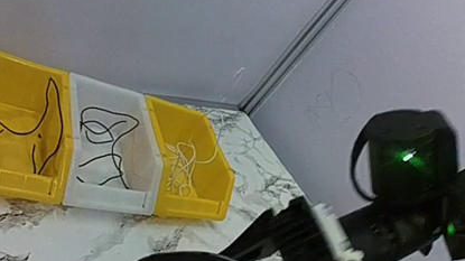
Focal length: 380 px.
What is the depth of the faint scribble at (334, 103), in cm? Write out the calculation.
Actual size ≈ 12.3 cm
Edge pixels: (323, 120), (354, 76)
Size in pixels = √((354 − 323)² + (120 − 76)²) = 54 px
Depth = focal length × actual size / size in pixels = 380 × 12.3 / 54 = 86.6 cm
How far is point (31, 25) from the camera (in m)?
0.47
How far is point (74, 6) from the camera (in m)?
0.49
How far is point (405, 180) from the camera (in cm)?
26.5
